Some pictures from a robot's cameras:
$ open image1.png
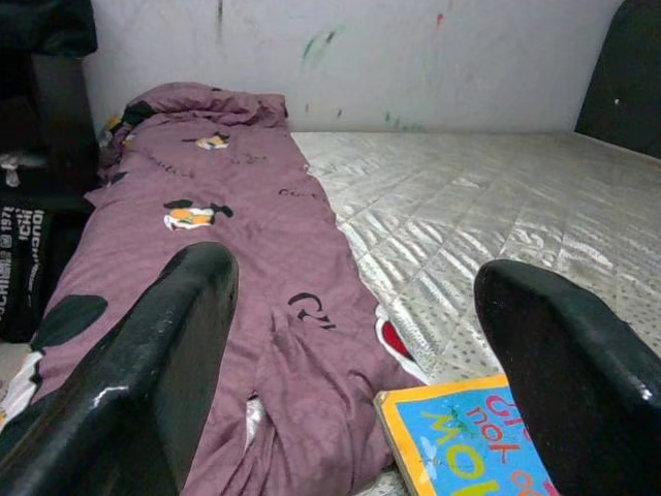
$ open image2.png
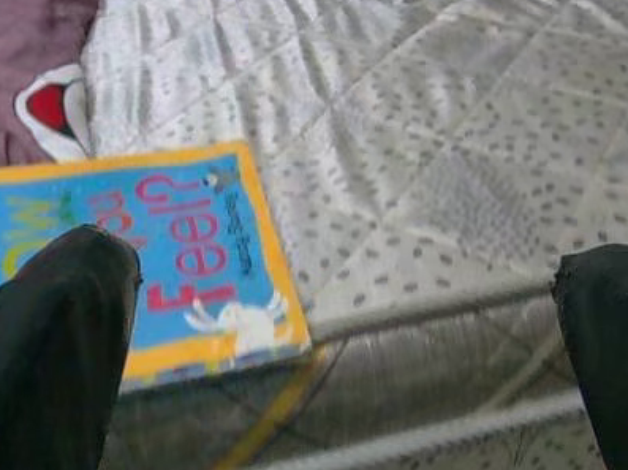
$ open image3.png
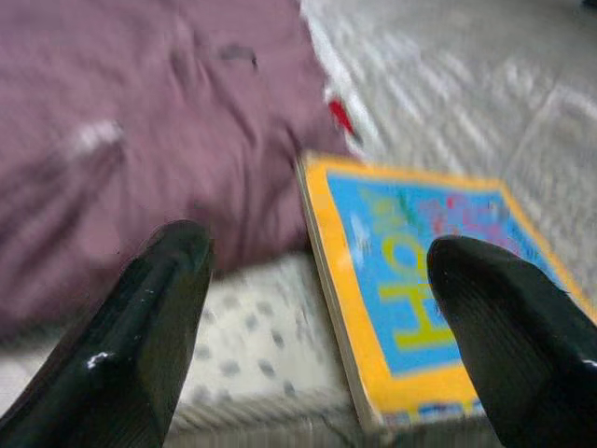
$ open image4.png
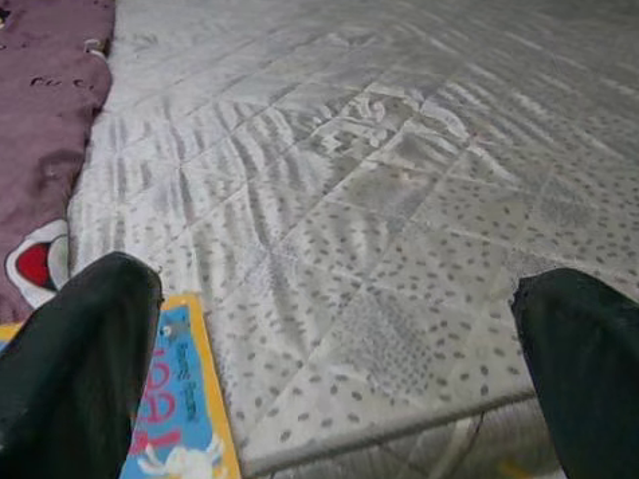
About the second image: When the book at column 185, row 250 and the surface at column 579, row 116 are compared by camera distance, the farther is the surface at column 579, row 116.
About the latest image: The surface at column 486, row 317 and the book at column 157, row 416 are 26cm apart.
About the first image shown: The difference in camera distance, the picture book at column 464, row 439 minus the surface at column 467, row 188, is -68cm.
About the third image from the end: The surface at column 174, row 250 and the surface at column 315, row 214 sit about 9cm from each other.
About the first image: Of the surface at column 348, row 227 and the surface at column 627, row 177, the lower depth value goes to the surface at column 348, row 227.
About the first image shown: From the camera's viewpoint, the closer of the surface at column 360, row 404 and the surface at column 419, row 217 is the surface at column 360, row 404.
